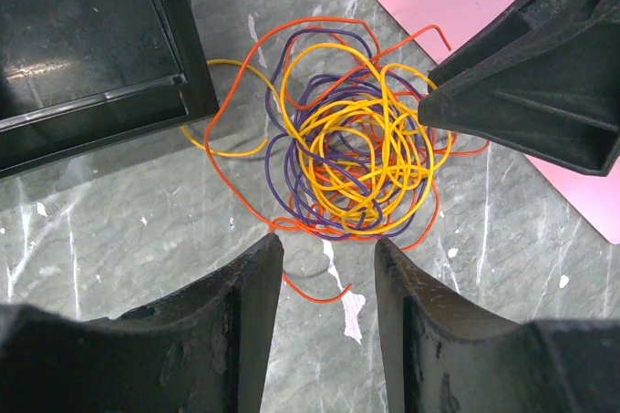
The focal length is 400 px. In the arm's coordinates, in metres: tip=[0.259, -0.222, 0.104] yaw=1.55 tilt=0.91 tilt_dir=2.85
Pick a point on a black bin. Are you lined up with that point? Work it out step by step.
Black bin: pixel (67, 67)
Going straight down, the gripper lands at: (283, 222)
Error right in the picture ≈ -0.114 m
Error up in the picture ≈ 0.082 m
Picture right, in the arm's axes = (cos(yaw), sin(yaw)) = (cos(1.55), sin(1.55)) = (0.021, 1.000)
Picture up, in the arm's axes = (-sin(yaw), cos(yaw)) = (-1.000, 0.021)
Move = error right × picture right + error up × picture up = -0.114 × (0.021, 1.000) + 0.082 × (-1.000, 0.021) = (-0.084, -0.112) m
Target = tip + move = (0.259, -0.222) + (-0.084, -0.112) = (0.175, -0.334) m
Distance to move = √((-0.084)² + (-0.112)²) = 0.140 m
Lined up (within 0.02 m)? 0.140 ≥ 0.02, so no
